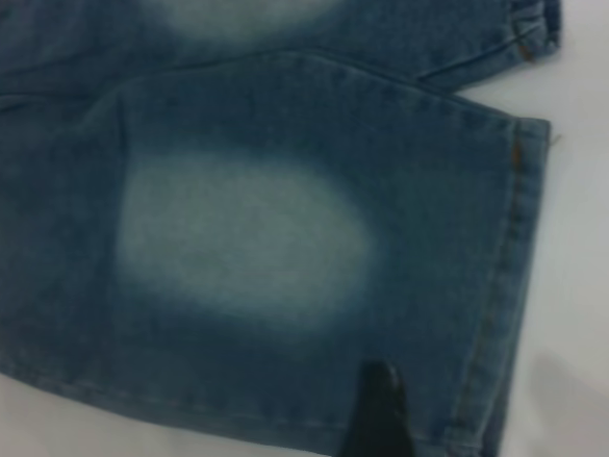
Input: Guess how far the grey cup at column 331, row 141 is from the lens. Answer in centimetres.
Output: I don't see the grey cup anywhere in the frame.
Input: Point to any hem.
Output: column 499, row 312
